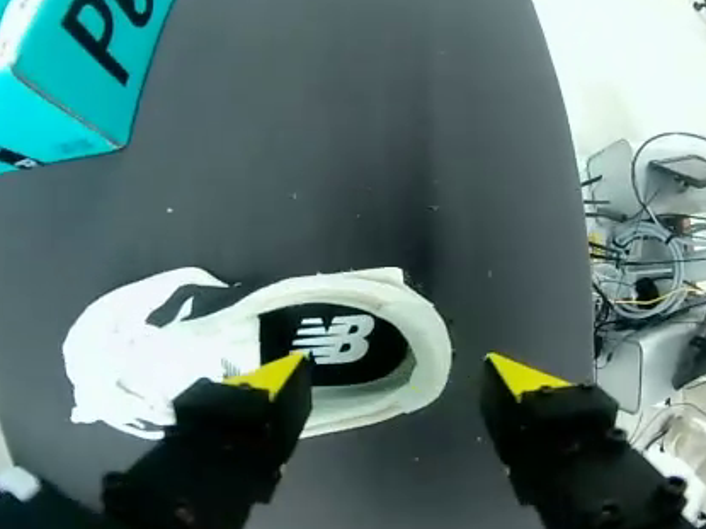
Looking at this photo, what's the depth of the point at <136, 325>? ~0.199m
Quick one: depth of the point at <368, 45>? ~0.273m
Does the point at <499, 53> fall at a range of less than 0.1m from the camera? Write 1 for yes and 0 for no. 0
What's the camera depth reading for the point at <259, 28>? ~0.275m
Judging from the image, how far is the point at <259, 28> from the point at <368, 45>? ~0.107m
